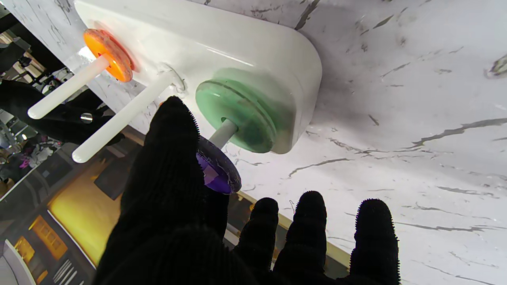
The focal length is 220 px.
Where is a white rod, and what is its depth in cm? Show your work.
Pixel: (119, 122)
Endpoints: (75, 160), (172, 74)
Apparent size = sqrt((172 - 75)^2 + (160 - 74)^2) = 130 px
Physical size: about 8.7 cm
Distance from the camera = focal length * physical size / apparent size = 220 * 8.7 / 130 = 14.7 cm
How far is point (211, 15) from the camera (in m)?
0.128
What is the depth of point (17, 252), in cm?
92.4
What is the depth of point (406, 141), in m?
0.126
